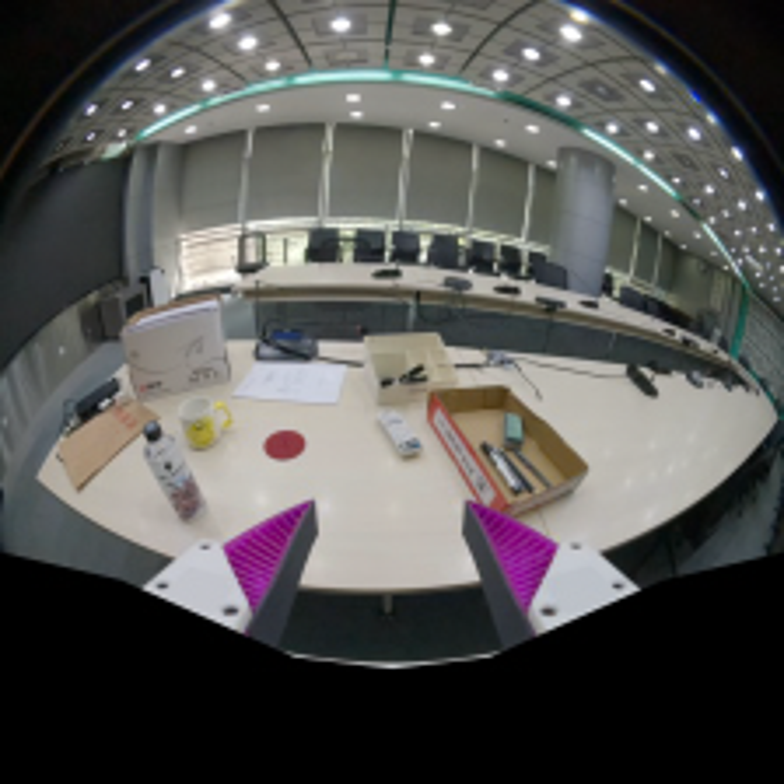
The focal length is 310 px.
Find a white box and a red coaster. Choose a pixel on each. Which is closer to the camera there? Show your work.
White box: at (386, 355), depth ≈ 81.3 cm
Red coaster: at (285, 446), depth ≈ 60.7 cm
Comparison: 60.7 < 81.3
Answer: red coaster
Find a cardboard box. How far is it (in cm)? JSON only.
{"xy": [460, 442], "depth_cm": 58.5}
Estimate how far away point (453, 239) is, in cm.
478.9
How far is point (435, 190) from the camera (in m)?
4.67
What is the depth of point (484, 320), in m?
3.38
